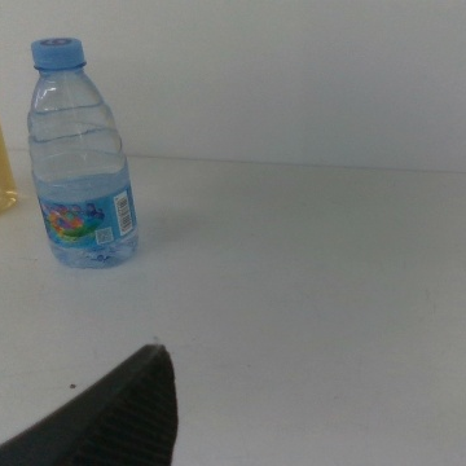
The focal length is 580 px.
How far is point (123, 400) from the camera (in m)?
0.09
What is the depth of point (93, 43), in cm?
58.1
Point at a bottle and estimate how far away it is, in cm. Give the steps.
Position in the image: (78, 157)
Edge pixels: (59, 39), (95, 267)
Apparent size = sqrt((95 - 59)**2 + (267 - 39)**2) = 231 px
Real size ~ 16.2 cm
Depth = focal length * real size / apparent size = 580 * 16.2 / 231 = 40.7 cm
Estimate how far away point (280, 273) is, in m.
0.45
